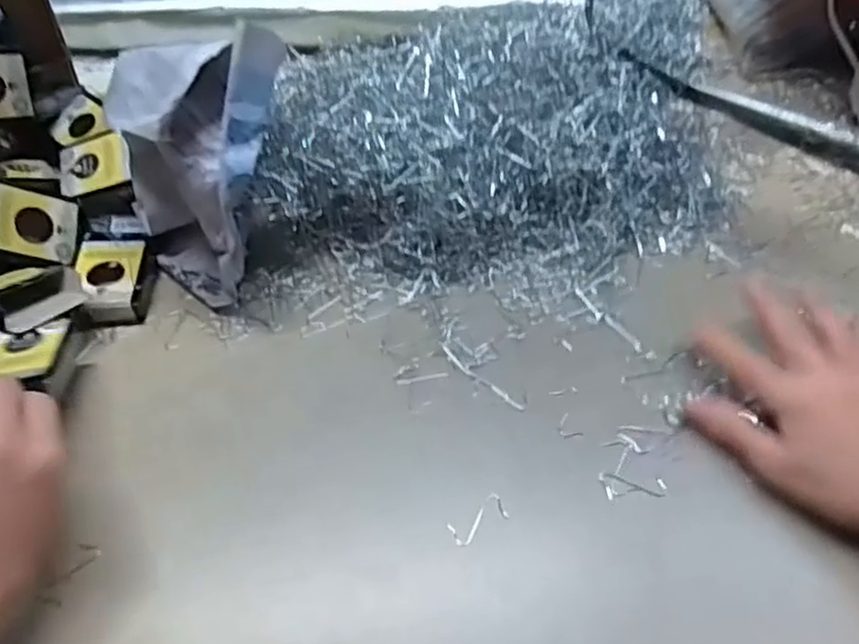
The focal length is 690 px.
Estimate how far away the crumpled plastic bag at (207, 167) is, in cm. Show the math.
Edges: (260, 25), (208, 307)
True size: about 18.9 cm
Size in pixels = sqrt((260 - 208)^2 + (307 - 25)^2) = 287 px
Distance = focal length * true size / size in pixels = 690 * 18.9 / 287 = 45.4 cm
